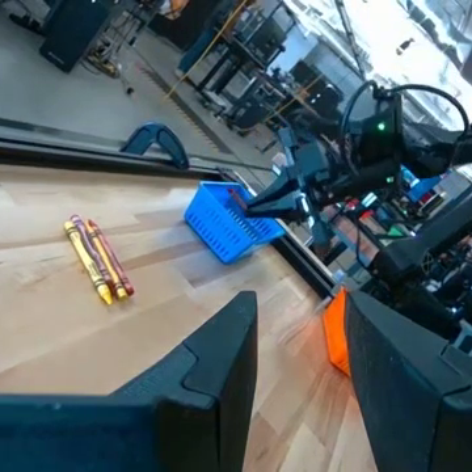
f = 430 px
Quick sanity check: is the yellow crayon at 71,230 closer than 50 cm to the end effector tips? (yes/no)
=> Yes.
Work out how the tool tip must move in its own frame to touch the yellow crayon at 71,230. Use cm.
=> Left by 18.8 cm, then down by 6.6 cm, then forward by 26.3 cm.
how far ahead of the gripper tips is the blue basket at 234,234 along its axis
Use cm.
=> 42.4 cm.
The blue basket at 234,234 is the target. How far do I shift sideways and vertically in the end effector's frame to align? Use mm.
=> Left by 55 mm, then down by 126 mm.
